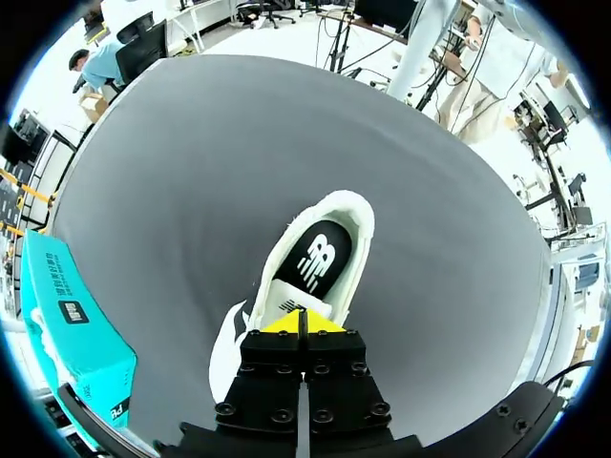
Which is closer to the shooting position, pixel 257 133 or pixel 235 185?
pixel 235 185

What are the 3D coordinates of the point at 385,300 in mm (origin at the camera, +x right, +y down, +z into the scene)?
(108, 89, 244)

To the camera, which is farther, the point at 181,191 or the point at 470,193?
the point at 470,193

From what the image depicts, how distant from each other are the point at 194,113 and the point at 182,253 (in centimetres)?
28.0

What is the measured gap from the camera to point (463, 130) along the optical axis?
89.2 cm

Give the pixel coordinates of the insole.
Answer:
(315,259)

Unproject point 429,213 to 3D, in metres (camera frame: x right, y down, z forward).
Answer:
(0.199, -0.033, 0.276)

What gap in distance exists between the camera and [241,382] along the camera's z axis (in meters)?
0.06

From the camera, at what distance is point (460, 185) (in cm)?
29.4

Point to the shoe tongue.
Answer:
(286, 307)

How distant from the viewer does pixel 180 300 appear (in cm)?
23.2

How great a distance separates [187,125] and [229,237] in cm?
25.0

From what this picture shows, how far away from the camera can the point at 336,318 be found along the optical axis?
15.0 cm

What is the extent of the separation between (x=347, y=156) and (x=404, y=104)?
22.7 centimetres

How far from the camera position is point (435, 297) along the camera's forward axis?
0.809ft

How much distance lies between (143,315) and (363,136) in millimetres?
461

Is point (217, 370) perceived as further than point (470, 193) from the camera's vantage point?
No

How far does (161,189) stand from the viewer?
26.7cm

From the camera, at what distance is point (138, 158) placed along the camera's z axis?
0.923 feet
